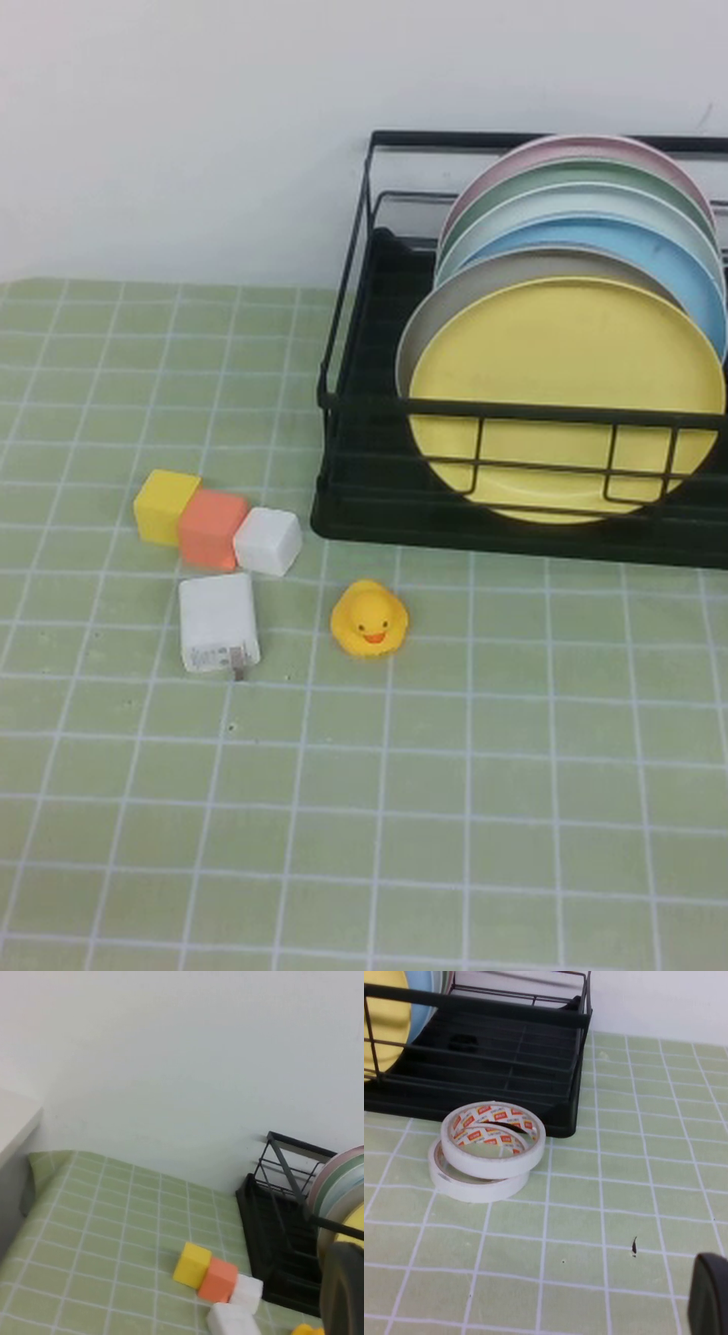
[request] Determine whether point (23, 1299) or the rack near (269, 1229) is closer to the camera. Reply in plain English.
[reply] Between the rack near (269, 1229) and point (23, 1299), the nearer to the camera turns out to be point (23, 1299).
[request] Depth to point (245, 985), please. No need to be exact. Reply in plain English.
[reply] The range from the camera to point (245, 985) is 28 inches.
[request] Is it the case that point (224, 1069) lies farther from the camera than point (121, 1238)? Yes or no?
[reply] Yes.
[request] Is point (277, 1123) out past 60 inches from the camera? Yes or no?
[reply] No.
